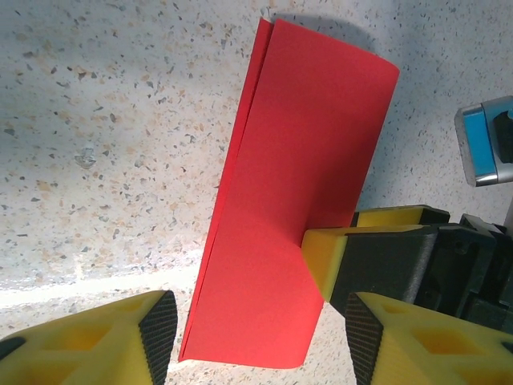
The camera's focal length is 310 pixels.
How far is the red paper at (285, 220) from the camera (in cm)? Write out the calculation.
Actual size ≈ 20.6 cm
Opposite edges: (250, 364), (331, 38)
Apparent size = sqrt((331 - 250)^2 + (364 - 38)^2) = 336 px
Depth = focal length * actual size / apparent size = 310 * 20.6 / 336 = 19.0 cm
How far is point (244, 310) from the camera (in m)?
0.192
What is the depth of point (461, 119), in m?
0.157
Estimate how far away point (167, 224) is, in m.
0.157
